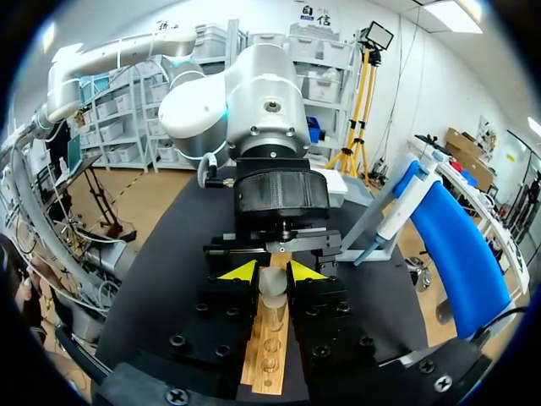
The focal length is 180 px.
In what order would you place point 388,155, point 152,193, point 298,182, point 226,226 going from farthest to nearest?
point 388,155 → point 152,193 → point 226,226 → point 298,182

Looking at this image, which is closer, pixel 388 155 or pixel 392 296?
pixel 392 296

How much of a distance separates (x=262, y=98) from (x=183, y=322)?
37.5 cm

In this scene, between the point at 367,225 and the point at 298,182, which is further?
the point at 367,225

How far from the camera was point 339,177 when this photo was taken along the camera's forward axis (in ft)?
1.826

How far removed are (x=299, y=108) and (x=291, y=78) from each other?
0.052 meters

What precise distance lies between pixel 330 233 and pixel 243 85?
19.0 cm

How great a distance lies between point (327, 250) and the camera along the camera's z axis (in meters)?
0.162

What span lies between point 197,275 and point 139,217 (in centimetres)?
163.9

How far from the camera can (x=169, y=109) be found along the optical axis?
18.4cm

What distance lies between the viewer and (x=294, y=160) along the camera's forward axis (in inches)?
6.37

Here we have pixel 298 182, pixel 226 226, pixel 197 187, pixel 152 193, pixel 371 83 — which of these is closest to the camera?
pixel 298 182

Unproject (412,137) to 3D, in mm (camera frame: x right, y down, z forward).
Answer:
(1759, -771, 1674)

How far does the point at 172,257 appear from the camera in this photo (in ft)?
1.161

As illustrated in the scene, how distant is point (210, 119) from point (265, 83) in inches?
3.41

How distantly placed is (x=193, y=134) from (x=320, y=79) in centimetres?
153.3

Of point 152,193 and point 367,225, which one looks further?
point 152,193

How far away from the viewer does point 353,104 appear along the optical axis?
1433mm

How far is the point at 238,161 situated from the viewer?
155 millimetres

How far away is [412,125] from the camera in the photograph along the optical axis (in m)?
1.873

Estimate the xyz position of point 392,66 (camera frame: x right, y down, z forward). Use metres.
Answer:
(1.541, -1.709, 1.443)

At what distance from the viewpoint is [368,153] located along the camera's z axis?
2.235m

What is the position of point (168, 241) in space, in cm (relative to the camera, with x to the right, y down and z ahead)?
(-26.8, 11.1, 38.8)
